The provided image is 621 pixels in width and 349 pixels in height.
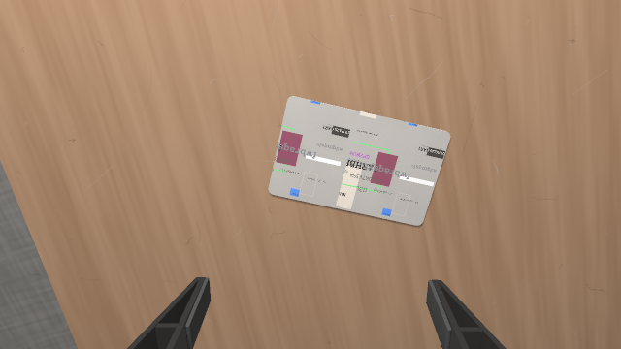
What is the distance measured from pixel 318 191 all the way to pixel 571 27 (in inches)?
5.81

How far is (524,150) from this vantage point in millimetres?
250

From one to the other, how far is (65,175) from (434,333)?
226 mm

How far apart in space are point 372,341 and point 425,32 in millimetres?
178

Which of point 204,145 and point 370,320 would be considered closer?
point 204,145

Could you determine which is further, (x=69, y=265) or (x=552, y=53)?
(x=69, y=265)

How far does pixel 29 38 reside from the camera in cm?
23.5

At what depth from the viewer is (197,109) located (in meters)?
0.245

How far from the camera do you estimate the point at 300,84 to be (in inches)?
9.48

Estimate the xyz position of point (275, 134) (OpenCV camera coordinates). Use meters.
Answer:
(-0.018, -0.021, 0.248)

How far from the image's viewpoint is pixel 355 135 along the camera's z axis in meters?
0.248

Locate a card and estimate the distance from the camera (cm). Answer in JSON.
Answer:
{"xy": [357, 161], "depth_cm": 25.2}

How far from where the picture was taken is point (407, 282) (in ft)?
0.901

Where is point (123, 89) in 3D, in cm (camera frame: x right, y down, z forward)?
(-9.4, -4.3, 24.2)

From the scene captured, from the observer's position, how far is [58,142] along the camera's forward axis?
250mm

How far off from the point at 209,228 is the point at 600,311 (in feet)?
0.755

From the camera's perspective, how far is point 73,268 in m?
0.273

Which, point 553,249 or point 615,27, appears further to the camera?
point 553,249
